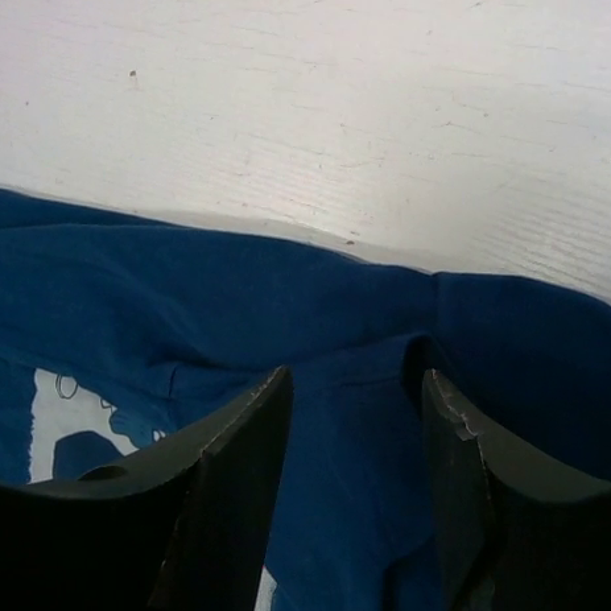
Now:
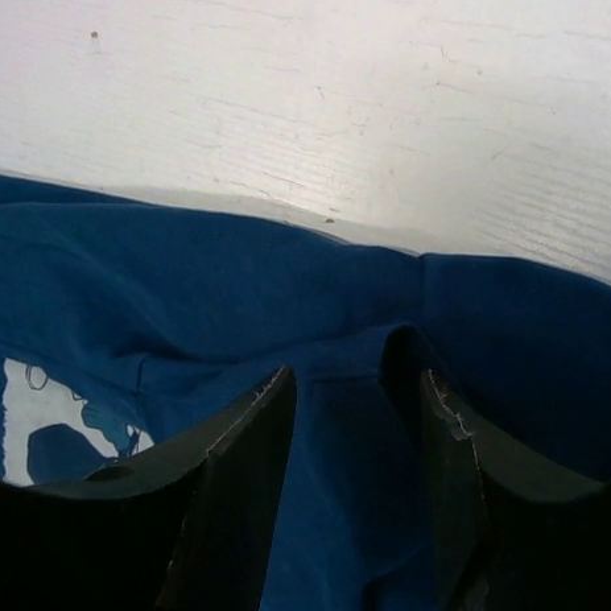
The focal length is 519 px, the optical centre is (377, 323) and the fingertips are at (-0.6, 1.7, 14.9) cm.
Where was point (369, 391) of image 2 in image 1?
[390, 393]
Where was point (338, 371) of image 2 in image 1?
[361, 376]
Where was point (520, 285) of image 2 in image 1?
[523, 300]
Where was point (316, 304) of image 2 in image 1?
[338, 316]
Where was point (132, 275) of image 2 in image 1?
[166, 291]
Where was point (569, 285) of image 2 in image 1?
[565, 300]
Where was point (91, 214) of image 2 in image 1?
[128, 235]
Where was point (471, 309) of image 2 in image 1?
[479, 321]
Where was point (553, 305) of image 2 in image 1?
[552, 318]
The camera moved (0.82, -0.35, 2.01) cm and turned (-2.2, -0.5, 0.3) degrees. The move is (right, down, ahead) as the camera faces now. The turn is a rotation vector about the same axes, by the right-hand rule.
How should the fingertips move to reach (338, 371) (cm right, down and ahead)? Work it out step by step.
In image 1: (361, 376)
Lens distortion: small
Without the rotation = (361, 376) rotated by (2.2, 0.5, -0.3) degrees = (366, 356)
Shift in x = 366 − 338 = 28 px
Pixels from centre = 366 − 377 = -11 px
Depth = (focal length × move right − pixels from centre × move ahead) / shift = (519 × 0.82 − (-11) × 2.01) / 28 = (425.58 − (-22.11)) / 28 = 447.69 / 28 = 16.0 cm
Right of the camera = (x − centre x) × depth / focal length = (338 − 377) × 16.0 / 519 = -1.2 cm
Down from the camera = (y − centre y) × depth / focal length = (371 − 323) × 16.0 / 519 = 1.5 cm
From the fingertips = (right, down, depth) − fingertips = (-1.2, 1.5, 16.0) − (-0.6, 1.7, 14.9) = (-0.6, -0.2, 1.1) cm
Would the fingertips close on that exact spot? maybe
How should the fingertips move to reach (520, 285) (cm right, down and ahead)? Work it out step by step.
In image 1: (523, 300)
Lens distortion: small
Without the rotation = (523, 300) rotated by (2.2, 0.5, -0.3) degrees = (528, 279)
Shift in x = 528 − 520 = 8 px, too small to triangulate
Estimated depth ≈ 15.4 cm
Right of the camera = (x − centre x) × depth / focal length = (520 − 377) × 15.4 / 519 = 4.2 cm
Down from the camera = (y − centre y) × depth / focal length = (285 − 323) × 15.4 / 519 = -1.1 cm
From the fingertips = (right, down, depth) − fingertips = (4.2, -1.1, 15.4) − (-0.6, 1.7, 14.9) = (4.8, -2.8, 0.5) cm
Would the fingertips close on that exact spot? no
